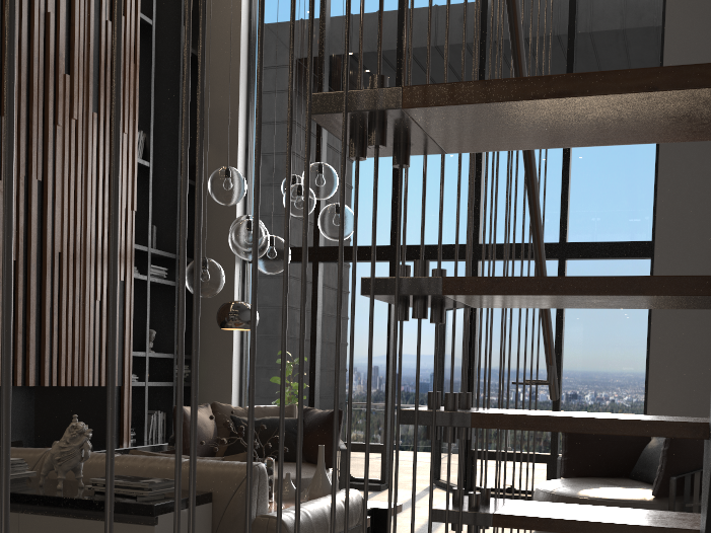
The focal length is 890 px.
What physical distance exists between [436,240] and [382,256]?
0.57 m

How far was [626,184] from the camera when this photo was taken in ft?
28.3

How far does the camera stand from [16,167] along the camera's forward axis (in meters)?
7.03

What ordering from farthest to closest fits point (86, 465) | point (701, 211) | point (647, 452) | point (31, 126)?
point (701, 211)
point (31, 126)
point (647, 452)
point (86, 465)

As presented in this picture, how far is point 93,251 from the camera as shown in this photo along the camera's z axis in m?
7.82

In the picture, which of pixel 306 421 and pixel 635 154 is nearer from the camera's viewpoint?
pixel 306 421

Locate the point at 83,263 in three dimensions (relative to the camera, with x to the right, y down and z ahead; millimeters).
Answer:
(-2292, -8, 7681)

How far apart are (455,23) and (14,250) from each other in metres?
4.94

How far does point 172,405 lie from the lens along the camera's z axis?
9.17 m

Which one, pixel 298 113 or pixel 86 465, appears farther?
pixel 298 113

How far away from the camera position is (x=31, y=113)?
7.19 metres

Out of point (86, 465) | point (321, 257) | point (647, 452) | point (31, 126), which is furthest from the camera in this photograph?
point (321, 257)

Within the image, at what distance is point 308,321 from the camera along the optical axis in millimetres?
9578

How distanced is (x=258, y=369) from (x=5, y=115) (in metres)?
9.23

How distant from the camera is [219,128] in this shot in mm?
9917

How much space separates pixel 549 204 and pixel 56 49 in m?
4.60

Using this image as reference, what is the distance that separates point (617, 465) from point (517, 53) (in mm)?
5615

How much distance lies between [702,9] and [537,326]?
3.16 meters

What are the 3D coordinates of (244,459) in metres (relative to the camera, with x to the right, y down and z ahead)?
(-0.46, 0.79, 3.60)

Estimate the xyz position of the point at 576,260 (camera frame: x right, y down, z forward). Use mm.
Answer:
(2143, -51, 8677)

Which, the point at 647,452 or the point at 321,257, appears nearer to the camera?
the point at 647,452

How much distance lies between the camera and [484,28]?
920 cm

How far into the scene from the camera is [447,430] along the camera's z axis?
1670mm
